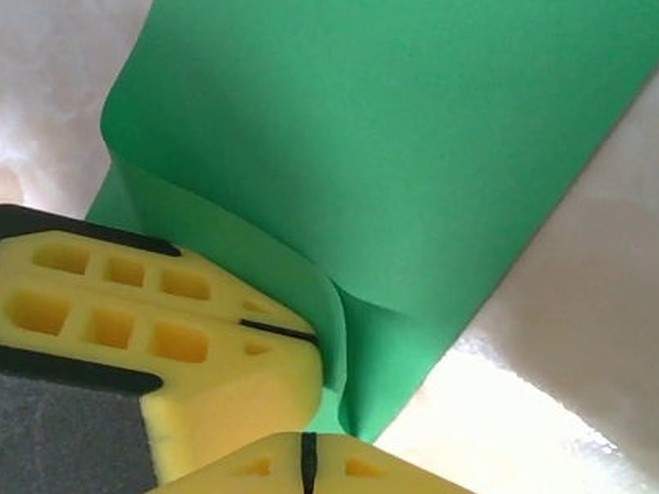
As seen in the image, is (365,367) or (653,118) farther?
(365,367)

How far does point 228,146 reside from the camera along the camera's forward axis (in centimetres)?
13.5

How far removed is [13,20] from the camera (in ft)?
0.59

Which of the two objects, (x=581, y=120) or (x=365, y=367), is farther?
(x=365, y=367)

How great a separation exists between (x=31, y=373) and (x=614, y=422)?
0.09 meters

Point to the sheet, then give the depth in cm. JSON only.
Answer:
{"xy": [471, 40], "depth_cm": 9.4}

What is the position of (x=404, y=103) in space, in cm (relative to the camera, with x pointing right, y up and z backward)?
(1.2, 2.3, -10.5)

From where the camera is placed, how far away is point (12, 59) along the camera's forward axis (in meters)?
0.19

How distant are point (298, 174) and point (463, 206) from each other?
0.115ft

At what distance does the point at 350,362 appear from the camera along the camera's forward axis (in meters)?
0.13

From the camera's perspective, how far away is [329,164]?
0.387 feet

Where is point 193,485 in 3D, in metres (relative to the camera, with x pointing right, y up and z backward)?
(-0.016, -0.028, -0.075)

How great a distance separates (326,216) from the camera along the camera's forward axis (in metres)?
0.12

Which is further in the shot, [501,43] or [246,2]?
[246,2]

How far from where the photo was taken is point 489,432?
0.11m

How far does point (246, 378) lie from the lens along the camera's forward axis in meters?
0.11

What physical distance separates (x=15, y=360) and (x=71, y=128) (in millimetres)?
100

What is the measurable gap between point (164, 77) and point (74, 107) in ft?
0.14
